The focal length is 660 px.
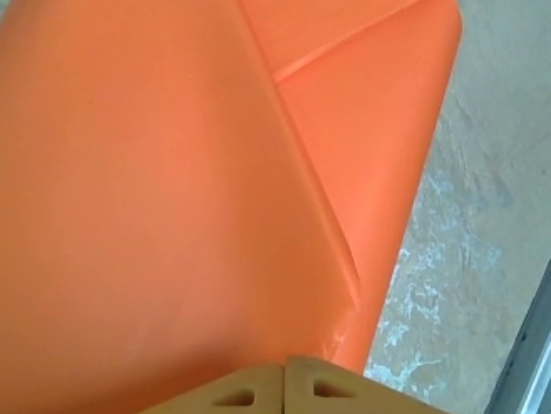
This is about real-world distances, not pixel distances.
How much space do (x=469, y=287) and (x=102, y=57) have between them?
10.00 inches

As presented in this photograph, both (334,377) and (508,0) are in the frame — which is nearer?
(334,377)

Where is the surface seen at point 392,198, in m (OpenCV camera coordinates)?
(0.020, -0.002, 0.111)

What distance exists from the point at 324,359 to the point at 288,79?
44 mm

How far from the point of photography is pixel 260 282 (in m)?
0.094

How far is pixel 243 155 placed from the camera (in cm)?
9.5

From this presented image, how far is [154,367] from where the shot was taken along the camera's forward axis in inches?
3.49

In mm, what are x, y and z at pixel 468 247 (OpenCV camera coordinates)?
(91, 19, 312)

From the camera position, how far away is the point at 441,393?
0.295 metres

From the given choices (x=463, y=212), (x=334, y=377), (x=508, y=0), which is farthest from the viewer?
(x=508, y=0)

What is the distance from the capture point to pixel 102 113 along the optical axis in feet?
0.293

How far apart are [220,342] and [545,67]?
31.6cm

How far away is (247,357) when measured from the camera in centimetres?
9.2

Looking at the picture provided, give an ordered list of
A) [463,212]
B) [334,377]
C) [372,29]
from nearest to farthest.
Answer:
[334,377], [372,29], [463,212]

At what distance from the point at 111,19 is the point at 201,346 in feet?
0.156

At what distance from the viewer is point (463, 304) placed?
1.006 ft

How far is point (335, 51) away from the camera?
0.107 meters

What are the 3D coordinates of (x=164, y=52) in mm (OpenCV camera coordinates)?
(-16, -22, 93)

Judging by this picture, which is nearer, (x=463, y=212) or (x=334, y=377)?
(x=334, y=377)

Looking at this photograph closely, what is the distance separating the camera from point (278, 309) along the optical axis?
94 millimetres

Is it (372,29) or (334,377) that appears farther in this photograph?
(372,29)
